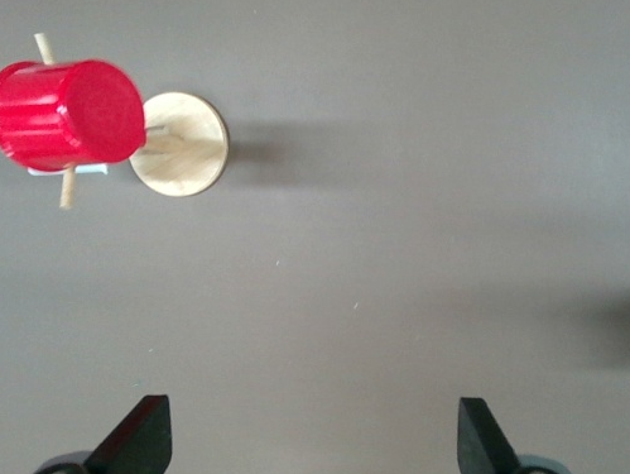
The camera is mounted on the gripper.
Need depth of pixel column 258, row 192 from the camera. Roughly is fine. 60 centimetres
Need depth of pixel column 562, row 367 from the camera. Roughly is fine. 57 centimetres
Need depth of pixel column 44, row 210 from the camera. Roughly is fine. 65 centimetres
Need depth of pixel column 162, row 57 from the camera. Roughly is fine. 60 centimetres
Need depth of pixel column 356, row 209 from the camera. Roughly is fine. 59 centimetres
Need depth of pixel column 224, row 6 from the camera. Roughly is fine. 58 centimetres
